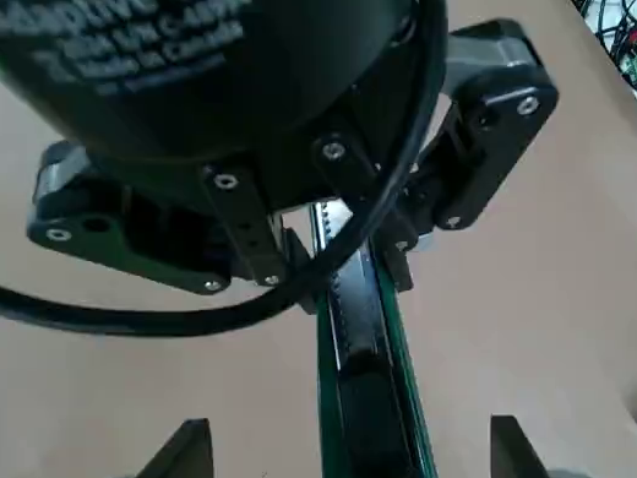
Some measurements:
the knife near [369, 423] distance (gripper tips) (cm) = 1.6
